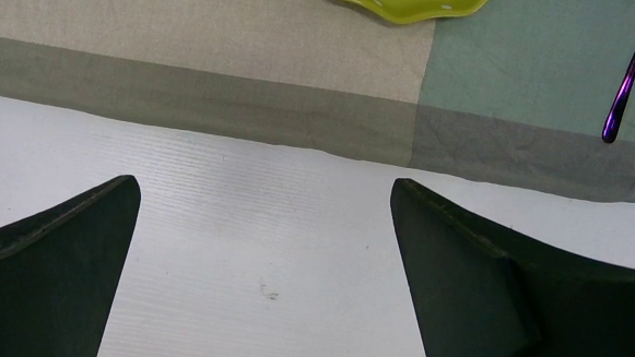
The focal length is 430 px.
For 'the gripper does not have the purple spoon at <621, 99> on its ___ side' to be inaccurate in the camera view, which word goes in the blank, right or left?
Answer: right
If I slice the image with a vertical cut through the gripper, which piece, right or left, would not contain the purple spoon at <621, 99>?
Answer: left
